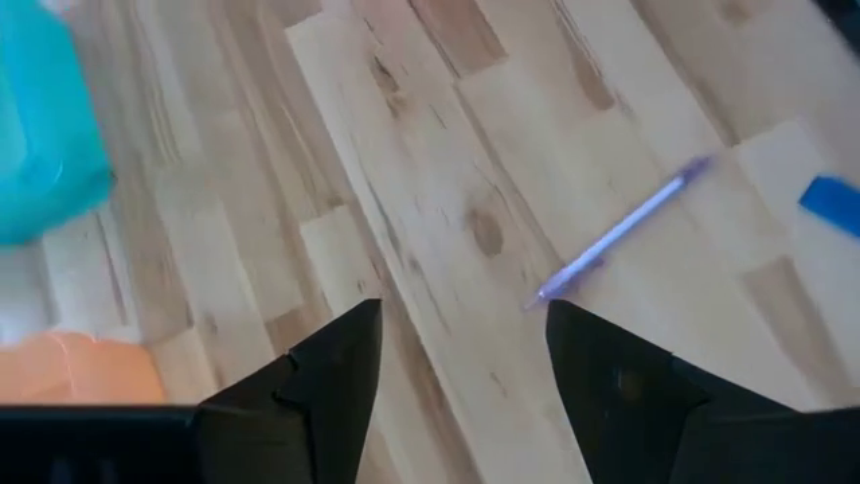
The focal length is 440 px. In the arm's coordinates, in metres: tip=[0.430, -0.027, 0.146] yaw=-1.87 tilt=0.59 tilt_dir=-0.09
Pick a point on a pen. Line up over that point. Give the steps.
Pen: at (621, 233)
Spot straight below the gripper: (488, 336)
Gap right in the image ≈ 0.082 m
Gap up in the image ≈ 0.060 m
Image right, in the arm's axes = (cos(yaw), sin(yaw)) = (cos(-1.87), sin(-1.87)) = (-0.295, -0.956)
Image up, in the arm's axes = (-sin(yaw), cos(yaw)) = (0.956, -0.295)
Move = gap right × image right + gap up × image up = 0.082 × (-0.295, -0.956) + 0.060 × (0.956, -0.295) = (0.033, -0.096) m
Goal = tip + move = (0.430, -0.027) + (0.033, -0.096) = (0.463, -0.123) m
Length of the move = √(0.033² + (-0.096)²) = 0.102 m
Already lined up (within 0.02 m)? 0.102 ≥ 0.02, so no
